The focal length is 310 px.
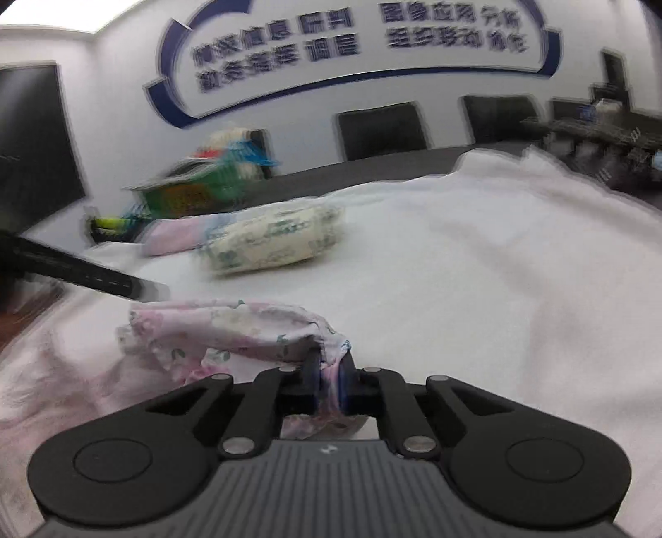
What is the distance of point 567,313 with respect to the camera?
0.202 meters

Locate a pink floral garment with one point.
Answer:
(215, 331)

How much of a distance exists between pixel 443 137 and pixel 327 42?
4.234 feet

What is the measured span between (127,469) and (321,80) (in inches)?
106.82

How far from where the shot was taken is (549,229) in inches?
12.59

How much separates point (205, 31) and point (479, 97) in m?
2.300

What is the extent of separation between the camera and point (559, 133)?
1.643 feet

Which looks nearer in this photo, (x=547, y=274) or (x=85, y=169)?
(x=547, y=274)

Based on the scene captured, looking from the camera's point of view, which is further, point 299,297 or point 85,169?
point 85,169

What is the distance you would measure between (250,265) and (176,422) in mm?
340

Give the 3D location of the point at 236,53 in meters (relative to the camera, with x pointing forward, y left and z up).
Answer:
(2.000, 0.810, 1.929)

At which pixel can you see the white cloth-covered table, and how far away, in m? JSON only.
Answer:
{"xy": [475, 269], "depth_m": 0.291}

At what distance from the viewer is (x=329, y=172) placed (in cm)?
88.2

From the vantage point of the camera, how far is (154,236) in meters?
0.567

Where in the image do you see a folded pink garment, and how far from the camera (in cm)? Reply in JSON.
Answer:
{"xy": [178, 236], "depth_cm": 55.9}

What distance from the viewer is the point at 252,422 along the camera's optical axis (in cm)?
6.7

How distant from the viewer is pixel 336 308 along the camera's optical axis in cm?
29.1

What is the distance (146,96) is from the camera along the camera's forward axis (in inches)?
82.11

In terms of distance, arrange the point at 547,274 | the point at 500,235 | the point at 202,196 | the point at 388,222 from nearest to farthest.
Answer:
the point at 547,274, the point at 500,235, the point at 388,222, the point at 202,196

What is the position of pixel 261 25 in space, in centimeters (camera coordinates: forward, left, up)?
(187.8, 59.1, 214.7)
